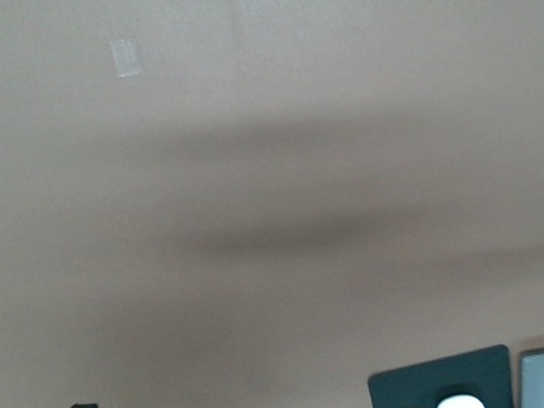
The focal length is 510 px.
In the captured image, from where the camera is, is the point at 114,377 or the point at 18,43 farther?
the point at 114,377

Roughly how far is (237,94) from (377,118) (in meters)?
0.132

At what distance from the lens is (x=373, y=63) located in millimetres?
462

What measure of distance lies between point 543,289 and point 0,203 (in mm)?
562

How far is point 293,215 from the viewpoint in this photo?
1.646ft

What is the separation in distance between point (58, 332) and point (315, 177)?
0.316 metres

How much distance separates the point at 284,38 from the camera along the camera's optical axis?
0.454m

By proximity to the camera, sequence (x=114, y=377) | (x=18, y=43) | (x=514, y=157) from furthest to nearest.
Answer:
(x=114, y=377) > (x=514, y=157) > (x=18, y=43)

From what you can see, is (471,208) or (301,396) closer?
(471,208)

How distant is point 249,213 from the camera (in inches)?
19.69

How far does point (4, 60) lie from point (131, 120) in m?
0.119

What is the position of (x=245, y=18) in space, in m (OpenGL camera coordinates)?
(-0.023, 0.161, -0.449)

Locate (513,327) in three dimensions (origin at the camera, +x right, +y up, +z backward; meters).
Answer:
(0.265, -0.136, -0.544)

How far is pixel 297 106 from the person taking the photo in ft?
1.548

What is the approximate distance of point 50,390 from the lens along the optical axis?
55.2 cm

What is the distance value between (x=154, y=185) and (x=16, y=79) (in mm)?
152

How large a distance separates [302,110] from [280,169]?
0.194 ft

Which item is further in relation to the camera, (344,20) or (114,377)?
(114,377)

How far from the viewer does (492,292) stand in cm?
53.1

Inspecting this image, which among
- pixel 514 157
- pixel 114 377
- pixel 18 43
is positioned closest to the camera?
pixel 18 43

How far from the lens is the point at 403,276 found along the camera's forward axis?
0.523 m

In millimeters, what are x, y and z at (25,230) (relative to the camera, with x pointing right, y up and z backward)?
(-242, -27, -499)

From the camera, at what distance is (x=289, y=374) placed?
554 mm
